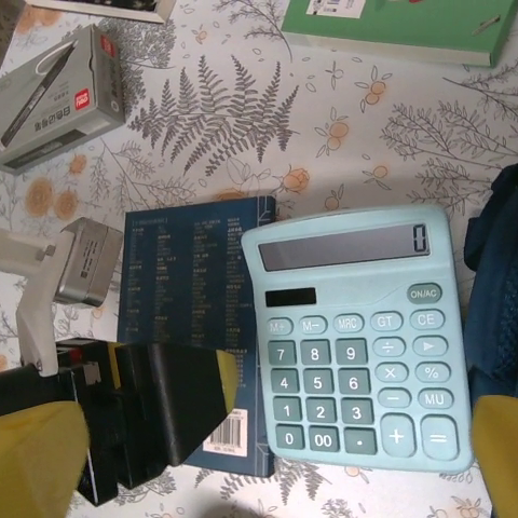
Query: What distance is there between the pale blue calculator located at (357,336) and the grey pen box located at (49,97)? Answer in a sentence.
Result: I'd say 333 mm.
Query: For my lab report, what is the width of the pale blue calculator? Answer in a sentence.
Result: I'd say 116 mm.
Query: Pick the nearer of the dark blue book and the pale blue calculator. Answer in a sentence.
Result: It looks like the pale blue calculator is nearer.
